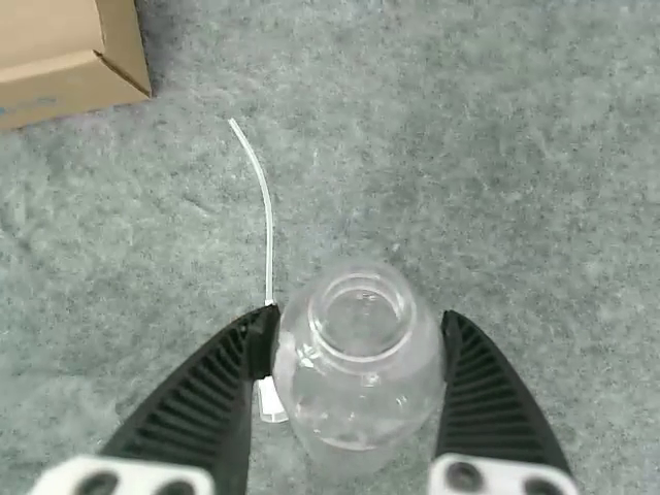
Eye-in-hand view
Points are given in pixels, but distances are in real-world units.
1. How long would a straight line from the spot at pixel (435,231) to the spot at pixel (472,460) be? Roughly is fine. Answer in a sentence.
Measured in 3D, the distance from the spot at pixel (435,231) to the spot at pixel (472,460) is 17 cm.
2. Camera-to-spot at pixel (192,64) range? Roughly is fine. Answer in a sentence.
The depth of the spot at pixel (192,64) is 23 cm.
3. Tell me the distance between the camera and the spot at pixel (435,231). Roughly is fine. Answer in a sentence.
The spot at pixel (435,231) lies at roughly 24 cm from the camera.
4. How far does the spot at pixel (40,303) sit from the spot at pixel (8,233)? Roughly is fine. Answer in a sentence.
The vector from the spot at pixel (8,233) to the spot at pixel (40,303) has a length of 4 cm.
5. If you measured from the camera, would the spot at pixel (8,233) or the spot at pixel (472,460) be closer? Answer in a sentence.
In this photo, of the spot at pixel (8,233) and the spot at pixel (472,460), the one closer to the camera is the spot at pixel (472,460).
6. Depth of the spot at pixel (40,303) from the viewer? Roughly is fine. Answer in a sentence.
The distance between the lens and the spot at pixel (40,303) is 24 cm.
7. From where this photo was taken, how far away is the spot at pixel (443,131)? Roughly is fine. Answer in a sentence.
Measured from the camera, the spot at pixel (443,131) is 23 cm away.
8. i need the depth for the spot at pixel (561,343)
Roughly is fine. Answer in a sentence.
The camera is separated from the spot at pixel (561,343) by 24 cm.
